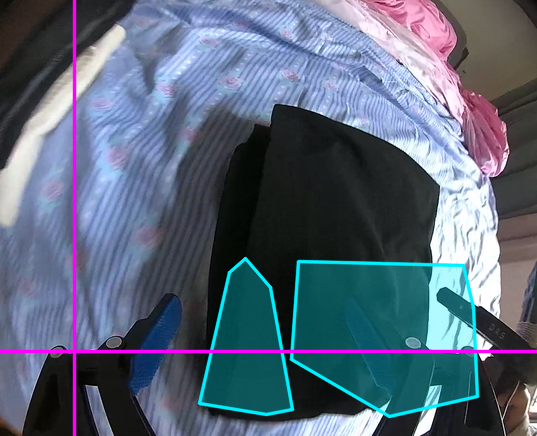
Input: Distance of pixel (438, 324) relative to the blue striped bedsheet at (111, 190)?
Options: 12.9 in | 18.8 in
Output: 18.8 in
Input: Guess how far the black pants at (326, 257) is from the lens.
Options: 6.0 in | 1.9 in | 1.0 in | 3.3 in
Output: 6.0 in
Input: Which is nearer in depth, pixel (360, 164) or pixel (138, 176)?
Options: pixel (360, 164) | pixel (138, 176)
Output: pixel (138, 176)
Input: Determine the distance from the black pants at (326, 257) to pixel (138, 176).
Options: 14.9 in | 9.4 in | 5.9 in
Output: 5.9 in
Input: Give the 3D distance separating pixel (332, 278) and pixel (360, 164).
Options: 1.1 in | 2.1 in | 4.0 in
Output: 4.0 in
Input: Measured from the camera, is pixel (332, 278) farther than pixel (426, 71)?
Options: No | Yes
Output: No
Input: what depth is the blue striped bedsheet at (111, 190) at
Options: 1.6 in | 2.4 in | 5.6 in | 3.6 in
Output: 5.6 in
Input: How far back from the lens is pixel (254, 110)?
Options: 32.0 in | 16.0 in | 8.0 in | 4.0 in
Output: 8.0 in
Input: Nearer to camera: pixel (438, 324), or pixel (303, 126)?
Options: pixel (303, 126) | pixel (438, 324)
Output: pixel (303, 126)
